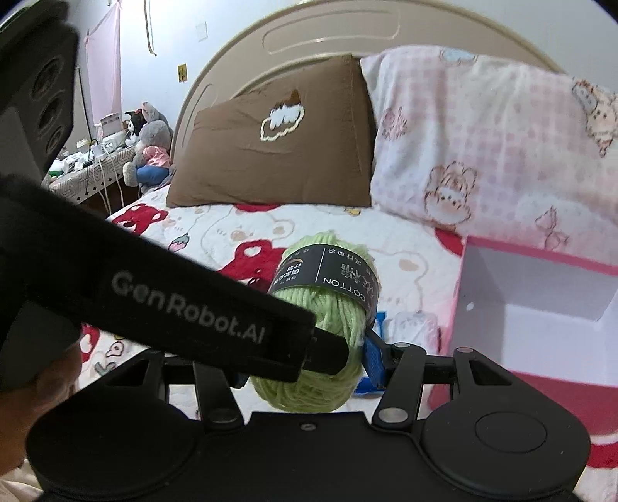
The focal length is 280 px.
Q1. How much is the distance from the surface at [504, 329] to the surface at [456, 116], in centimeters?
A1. 37.7

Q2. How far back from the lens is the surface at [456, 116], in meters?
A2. 0.423

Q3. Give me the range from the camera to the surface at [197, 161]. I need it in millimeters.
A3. 774

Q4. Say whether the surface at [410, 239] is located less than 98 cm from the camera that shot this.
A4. yes

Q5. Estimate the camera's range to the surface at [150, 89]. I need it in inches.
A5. 45.4

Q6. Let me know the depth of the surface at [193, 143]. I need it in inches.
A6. 32.3

